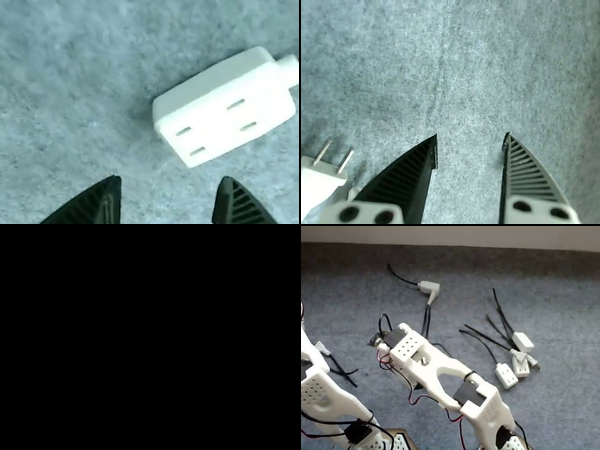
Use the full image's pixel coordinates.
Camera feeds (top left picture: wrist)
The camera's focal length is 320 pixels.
is the surface at (228, 5) nearer to camera compared to the surface at (61, 96) yes
is the white rectangular outlet socket at (227, 107) nearer to camera compared to the surface at (34, 126) yes
I'd like the distance from the camera to the surface at (72, 35). Give it in cm. approx. 12.7 centimeters
Where along the depth axis is the surface at (211, 21), counting from the camera (cm)? approx. 12.3 centimeters
Is the separation between the surface at (219, 78) and the camera under 5 centimeters? no
From where this photo was taken, how far away is the surface at (277, 114) (cm)? approx. 12.7 centimeters
Estimate the true distance between the white rectangular outlet socket at (227, 107) and the surface at (72, 35). Give it in cm. approx. 6.6 centimeters
